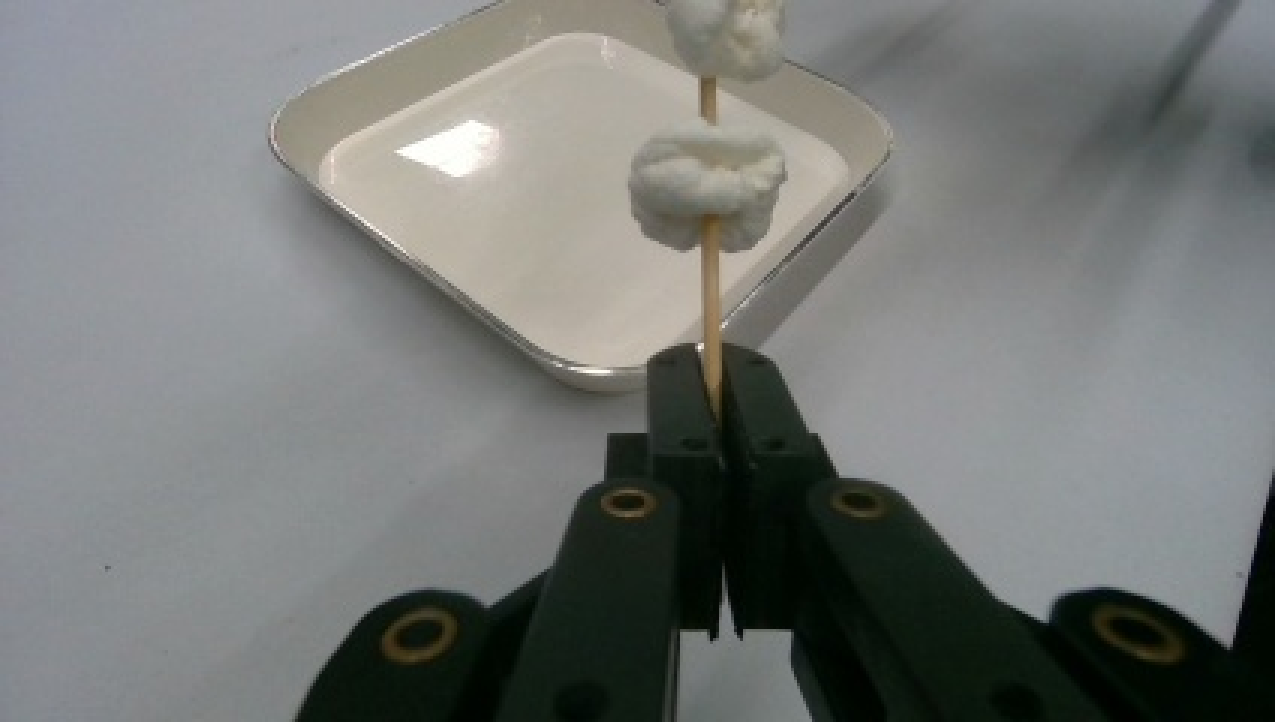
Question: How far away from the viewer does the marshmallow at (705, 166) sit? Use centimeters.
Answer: about 9.6 cm

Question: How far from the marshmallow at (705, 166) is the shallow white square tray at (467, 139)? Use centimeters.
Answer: about 14.4 cm

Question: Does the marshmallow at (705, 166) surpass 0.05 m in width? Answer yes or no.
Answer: no

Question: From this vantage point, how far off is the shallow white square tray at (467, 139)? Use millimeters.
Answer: about 216 mm

